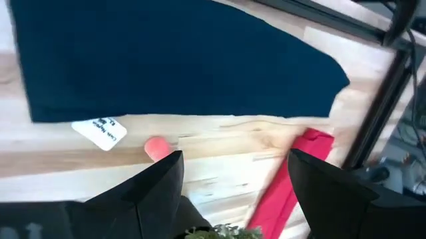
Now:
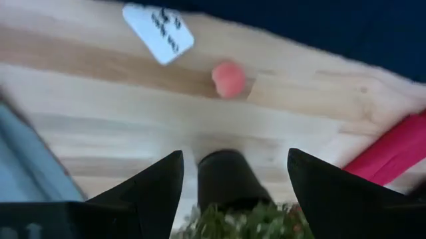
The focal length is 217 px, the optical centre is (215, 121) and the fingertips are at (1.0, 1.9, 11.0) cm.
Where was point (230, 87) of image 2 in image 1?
[159, 152]
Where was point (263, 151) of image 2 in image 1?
[202, 189]
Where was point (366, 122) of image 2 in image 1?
[271, 148]
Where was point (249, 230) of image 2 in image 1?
out of view
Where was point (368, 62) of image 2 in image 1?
[250, 113]
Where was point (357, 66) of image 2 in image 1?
[245, 116]
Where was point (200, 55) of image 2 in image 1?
[133, 138]
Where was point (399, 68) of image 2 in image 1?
[272, 112]
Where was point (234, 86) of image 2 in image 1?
[162, 151]
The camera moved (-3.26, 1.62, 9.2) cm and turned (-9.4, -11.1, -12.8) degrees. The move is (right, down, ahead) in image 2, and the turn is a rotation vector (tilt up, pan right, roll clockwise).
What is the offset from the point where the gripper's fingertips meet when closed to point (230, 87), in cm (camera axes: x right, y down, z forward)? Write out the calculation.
Same point in image 1: (159, 152)
Lens distortion: small
With the camera's turn undone = (159, 152) rotated by (9.4, 11.1, 12.8) degrees = (201, 108)
Shift in x = 201 - 230 = -29 px
Pixels from centre = 201 - 215 = -14 px
Depth = (focal length × move right - pixels from centre × move ahead) / shift = (217 × (-3.26) - (-14) × 9.2) / (-29) = (-707.42 - (-128.8)) / (-29) = -578.62 / (-29) = 20.0 cm
Right of the camera = (x - centre x) × depth / focal length = (230 - 215) × 20.0 / 217 = 1.4 cm
Down from the camera = (y - centre y) × depth / focal length = (87 - 121) × 20.0 / 217 = -3.1 cm
Offset = (right, down, depth) - fingertips = (1.4, -3.1, 20.0) - (1.0, 1.9, 11.0) = (0.4, -5.0, 9.0) cm
Between the fingers? no
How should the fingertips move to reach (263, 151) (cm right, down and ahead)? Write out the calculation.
Same point in image 1: (202, 189)
Lens distortion: small
With the camera's turn undone = (202, 189) rotated by (9.4, 11.1, 12.8) degrees = (233, 152)
Shift in x = 233 - 263 = -30 px
Pixels from centre = 233 - 215 = 18 px
Depth = (focal length × move right - pixels from centre × move ahead) / shift = (217 × (-3.26) - 18 × 9.2) / (-30) = (-707.42 - 165.6) / (-30) = -873.02 / (-30) = 29.1 cm
Right of the camera ≈ 6.6 cm
Down from the camera ≈ 4.0 cm
Offset = (right, down, depth) - fingertips = (6.6, 4.0, 29.1) - (1.0, 1.9, 11.0) = (5.6, 2.1, 18.1) cm
Between the fingers? no
